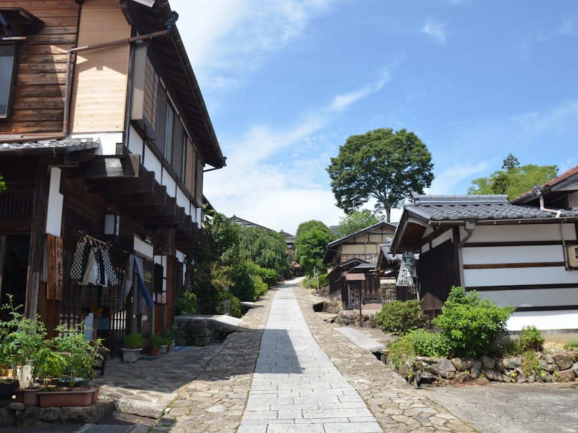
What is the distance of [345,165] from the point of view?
188 feet

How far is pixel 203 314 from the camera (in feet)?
77.3

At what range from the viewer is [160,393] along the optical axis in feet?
28.5

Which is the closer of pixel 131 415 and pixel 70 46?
pixel 131 415

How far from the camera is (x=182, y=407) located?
7.92m

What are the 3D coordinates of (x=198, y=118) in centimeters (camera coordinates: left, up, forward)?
(297, 322, 1496)

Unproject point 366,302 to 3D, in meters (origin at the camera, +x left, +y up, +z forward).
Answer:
(-5.12, -5.66, 29.85)

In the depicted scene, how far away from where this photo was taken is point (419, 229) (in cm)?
1400

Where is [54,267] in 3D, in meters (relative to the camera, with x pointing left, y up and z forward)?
(4.13, -0.89, 8.02)

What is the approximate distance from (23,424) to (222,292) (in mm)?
18874

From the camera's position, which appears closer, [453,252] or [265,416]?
[265,416]

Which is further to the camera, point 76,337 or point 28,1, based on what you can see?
point 28,1

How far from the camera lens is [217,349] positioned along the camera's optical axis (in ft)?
50.2

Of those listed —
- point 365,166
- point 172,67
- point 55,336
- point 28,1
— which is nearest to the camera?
point 55,336

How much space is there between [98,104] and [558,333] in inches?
452

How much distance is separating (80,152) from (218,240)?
1916 cm

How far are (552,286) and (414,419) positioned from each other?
19.9 ft

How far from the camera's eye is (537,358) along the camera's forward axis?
975 cm

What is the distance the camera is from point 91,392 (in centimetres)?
663

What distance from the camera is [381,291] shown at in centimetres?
3014

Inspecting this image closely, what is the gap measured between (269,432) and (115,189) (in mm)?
6170

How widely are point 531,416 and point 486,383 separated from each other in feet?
8.07

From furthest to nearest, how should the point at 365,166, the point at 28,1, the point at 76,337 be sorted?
1. the point at 365,166
2. the point at 28,1
3. the point at 76,337
